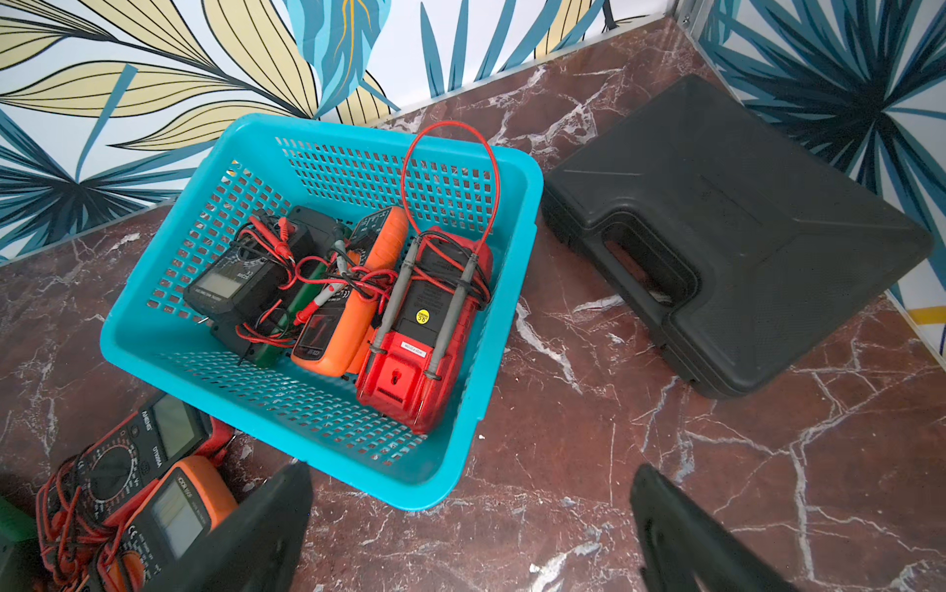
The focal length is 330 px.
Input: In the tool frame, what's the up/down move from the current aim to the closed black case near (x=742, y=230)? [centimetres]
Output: Up 1.0 centimetres.
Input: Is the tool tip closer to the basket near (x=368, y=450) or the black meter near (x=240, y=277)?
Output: The basket.
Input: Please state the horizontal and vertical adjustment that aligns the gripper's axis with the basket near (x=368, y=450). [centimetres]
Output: Left 7.2 centimetres; down 11.8 centimetres.
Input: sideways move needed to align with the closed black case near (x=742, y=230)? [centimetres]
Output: Right 22.1 centimetres.
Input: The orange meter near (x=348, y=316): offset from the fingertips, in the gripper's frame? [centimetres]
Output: Left 10.7 centimetres; down 6.5 centimetres; forward 19.5 centimetres.
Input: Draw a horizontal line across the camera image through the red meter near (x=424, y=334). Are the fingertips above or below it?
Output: Below.
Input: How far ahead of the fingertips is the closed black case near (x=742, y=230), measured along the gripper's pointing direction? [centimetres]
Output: About 19.7 centimetres.
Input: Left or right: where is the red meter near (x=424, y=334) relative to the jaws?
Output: Left.
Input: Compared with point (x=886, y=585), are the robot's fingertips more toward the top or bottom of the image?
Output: Top.
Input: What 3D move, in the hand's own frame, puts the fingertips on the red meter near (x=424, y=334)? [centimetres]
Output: Left 3.8 centimetres; down 7.9 centimetres; forward 19.1 centimetres.
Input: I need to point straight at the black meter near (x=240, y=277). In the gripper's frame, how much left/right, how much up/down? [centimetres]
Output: Left 21.8 centimetres; down 4.3 centimetres.
